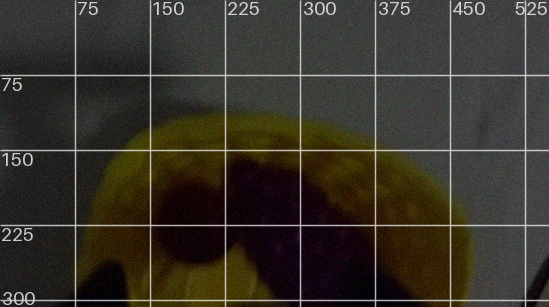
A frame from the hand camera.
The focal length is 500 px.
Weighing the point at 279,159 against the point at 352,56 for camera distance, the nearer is the point at 279,159.
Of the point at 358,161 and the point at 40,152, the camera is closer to the point at 358,161.
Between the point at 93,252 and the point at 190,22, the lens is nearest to the point at 93,252.
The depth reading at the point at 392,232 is 305 millimetres.
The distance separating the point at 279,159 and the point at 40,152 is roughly 183 millimetres.
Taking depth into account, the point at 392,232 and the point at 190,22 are 211 millimetres apart.
